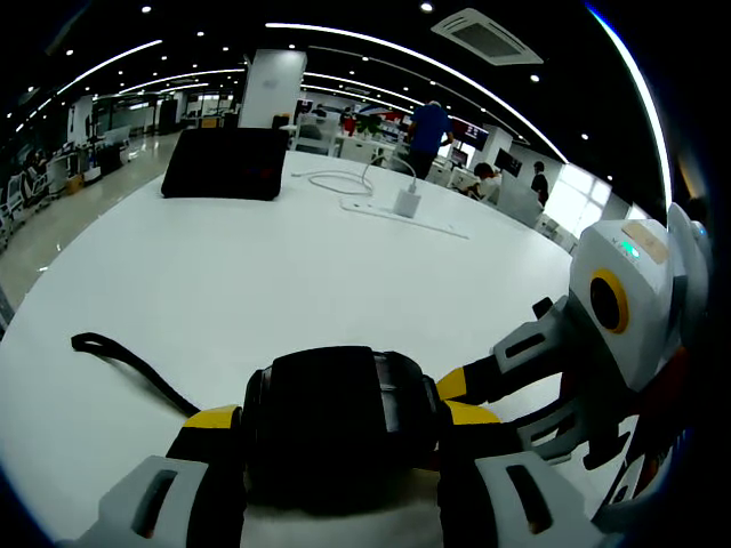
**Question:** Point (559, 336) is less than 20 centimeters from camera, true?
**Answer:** yes

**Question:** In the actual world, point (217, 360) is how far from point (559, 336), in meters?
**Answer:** ~0.221 meters

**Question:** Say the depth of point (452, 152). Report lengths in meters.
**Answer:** ~3.135 meters

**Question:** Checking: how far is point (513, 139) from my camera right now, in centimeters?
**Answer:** ~453.6 centimeters

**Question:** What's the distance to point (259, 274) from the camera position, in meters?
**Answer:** ~0.231 meters

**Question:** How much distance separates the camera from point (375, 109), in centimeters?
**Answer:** ~481.1 centimeters

